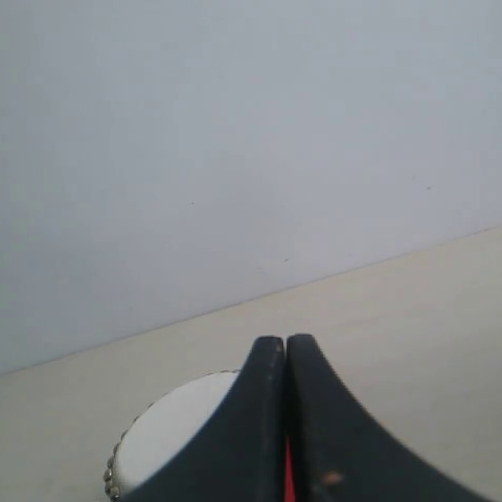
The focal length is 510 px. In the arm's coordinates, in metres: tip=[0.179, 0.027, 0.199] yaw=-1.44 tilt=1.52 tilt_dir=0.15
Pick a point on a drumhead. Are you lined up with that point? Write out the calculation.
Drumhead: pixel (169, 431)
Where the gripper would land if lowered straight down: below the picture
Error right in the picture ≈ -0.117 m
Error up in the picture ≈ 0.155 m
Picture right, in the arm's axes = (cos(yaw), sin(yaw)) = (cos(-1.44), sin(-1.44)) = (0.130, -0.991)
Picture up, in the arm's axes = (-sin(yaw), cos(yaw)) = (0.991, 0.130)
Move = error right × picture right + error up × picture up = -0.117 × (0.130, -0.991) + 0.155 × (0.991, 0.130) = (0.138, 0.136) m
Target = tip + move = (0.179, 0.027) + (0.138, 0.136) = (0.317, 0.163) m
Distance to move = √(0.138² + 0.136²) = 0.194 m
Lined up (within 0.02 m)? 0.194 ≥ 0.02, so no
